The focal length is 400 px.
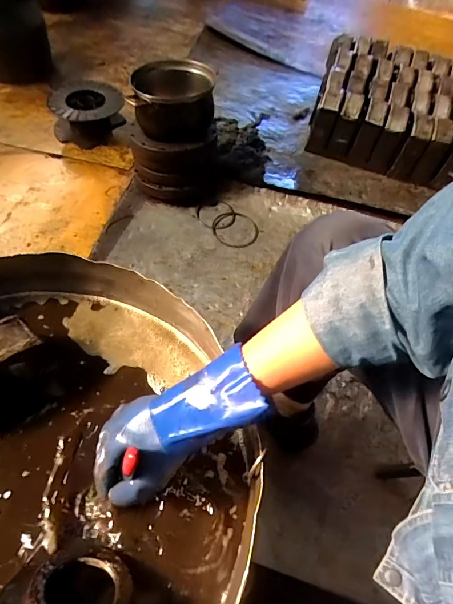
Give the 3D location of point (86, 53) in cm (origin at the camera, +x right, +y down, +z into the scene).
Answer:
(-61.8, -108.1, 180.0)

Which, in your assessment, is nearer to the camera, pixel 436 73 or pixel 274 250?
pixel 274 250

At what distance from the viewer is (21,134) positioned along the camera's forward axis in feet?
4.702

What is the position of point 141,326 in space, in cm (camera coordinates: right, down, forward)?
(-13.6, 4.0, 62.6)

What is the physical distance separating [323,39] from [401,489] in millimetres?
1905

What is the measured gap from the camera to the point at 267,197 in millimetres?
1228

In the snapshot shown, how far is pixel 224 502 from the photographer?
0.484 metres

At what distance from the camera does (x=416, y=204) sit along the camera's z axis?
53.87 inches

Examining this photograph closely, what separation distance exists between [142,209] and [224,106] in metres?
0.624

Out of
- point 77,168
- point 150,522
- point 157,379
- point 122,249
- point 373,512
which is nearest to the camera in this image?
point 150,522

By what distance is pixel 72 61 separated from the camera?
1.783 metres

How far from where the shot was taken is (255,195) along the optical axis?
123.1cm

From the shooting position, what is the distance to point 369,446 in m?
0.846

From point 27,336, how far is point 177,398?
0.834 feet

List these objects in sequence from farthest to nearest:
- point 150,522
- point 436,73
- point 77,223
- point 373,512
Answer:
point 436,73 → point 77,223 → point 373,512 → point 150,522

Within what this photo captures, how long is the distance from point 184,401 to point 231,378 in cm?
5.4

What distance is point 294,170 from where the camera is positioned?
1361 millimetres

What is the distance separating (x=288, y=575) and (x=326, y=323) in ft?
1.866

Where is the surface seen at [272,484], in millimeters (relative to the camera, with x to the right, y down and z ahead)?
(90, 364, 769)

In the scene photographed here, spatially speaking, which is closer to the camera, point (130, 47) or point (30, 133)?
point (30, 133)

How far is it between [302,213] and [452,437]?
1.027m

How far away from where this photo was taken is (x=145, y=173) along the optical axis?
115.5cm
